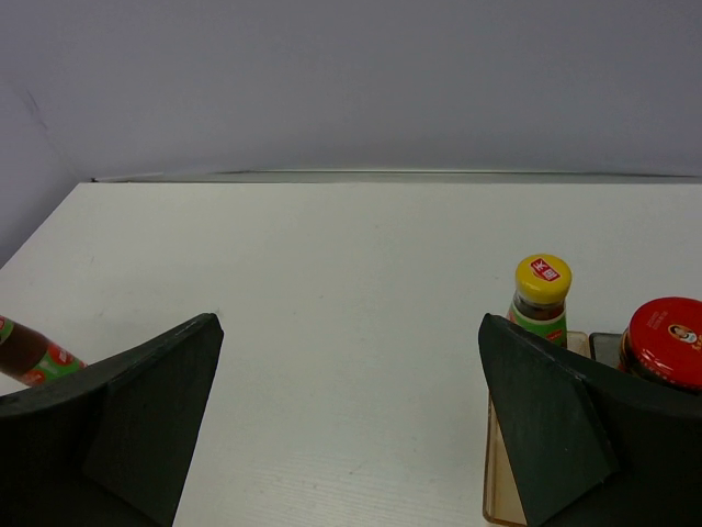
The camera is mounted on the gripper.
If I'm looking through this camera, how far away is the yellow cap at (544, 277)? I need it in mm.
264 millimetres
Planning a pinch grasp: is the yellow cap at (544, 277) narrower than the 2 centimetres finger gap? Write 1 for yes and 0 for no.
0
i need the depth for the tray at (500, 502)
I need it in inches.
12.5 inches
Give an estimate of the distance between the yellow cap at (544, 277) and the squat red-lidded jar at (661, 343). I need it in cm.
9.3 centimetres
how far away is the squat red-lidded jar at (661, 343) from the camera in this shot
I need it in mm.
275 millimetres
